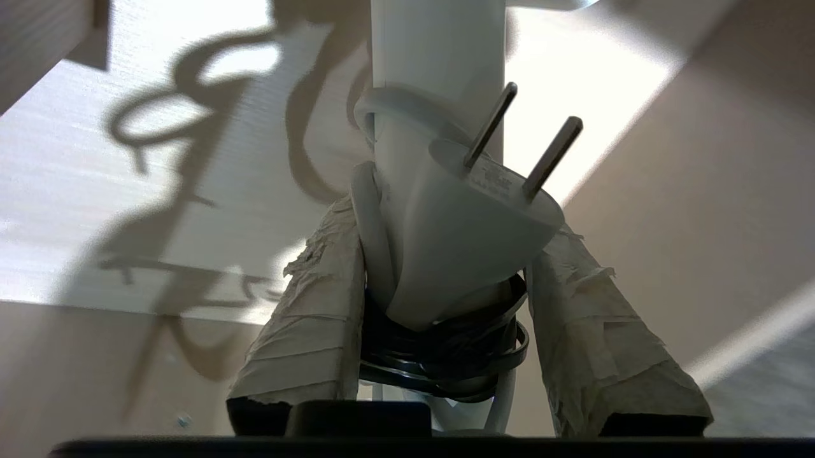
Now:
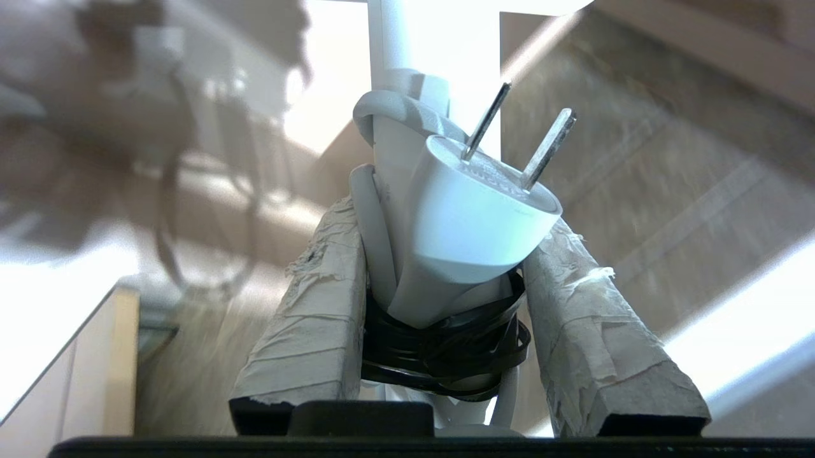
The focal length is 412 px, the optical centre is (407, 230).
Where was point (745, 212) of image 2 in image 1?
out of view
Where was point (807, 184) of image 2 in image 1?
out of view
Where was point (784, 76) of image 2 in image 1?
out of view
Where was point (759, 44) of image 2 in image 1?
out of view
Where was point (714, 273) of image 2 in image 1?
out of view
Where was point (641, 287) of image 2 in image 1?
out of view
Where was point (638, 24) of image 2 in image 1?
out of view
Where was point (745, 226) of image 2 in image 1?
out of view
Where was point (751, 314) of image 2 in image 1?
out of view
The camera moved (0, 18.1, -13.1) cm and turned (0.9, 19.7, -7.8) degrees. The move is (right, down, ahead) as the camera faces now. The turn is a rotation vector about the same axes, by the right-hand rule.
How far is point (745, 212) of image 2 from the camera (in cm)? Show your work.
In image 1: out of view, so can't triangulate
Depth by eye ≈ 28.5 cm
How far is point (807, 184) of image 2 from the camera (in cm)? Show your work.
In image 1: out of view, so can't triangulate
Depth by eye ≈ 26.7 cm
